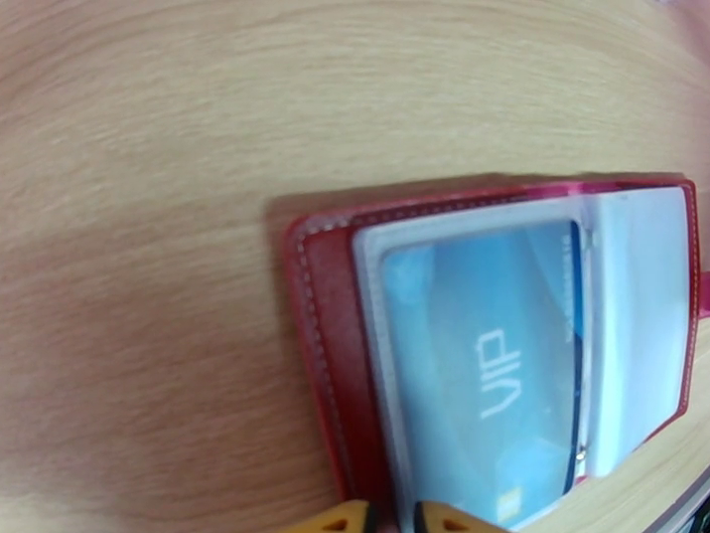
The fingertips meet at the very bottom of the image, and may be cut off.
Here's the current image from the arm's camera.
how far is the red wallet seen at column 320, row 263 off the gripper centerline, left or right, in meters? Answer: 0.015 meters left.
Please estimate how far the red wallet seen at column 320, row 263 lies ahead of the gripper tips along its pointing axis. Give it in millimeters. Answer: Approximately 16 millimeters.
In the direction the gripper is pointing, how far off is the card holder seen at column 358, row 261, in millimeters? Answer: Approximately 17 millimeters.
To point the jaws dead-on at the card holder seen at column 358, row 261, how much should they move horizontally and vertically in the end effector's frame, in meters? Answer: 0.008 meters left and 0.056 meters up.
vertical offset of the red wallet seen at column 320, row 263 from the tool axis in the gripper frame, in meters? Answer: 0.056 meters up.
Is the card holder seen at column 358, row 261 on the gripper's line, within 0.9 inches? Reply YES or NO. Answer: NO.
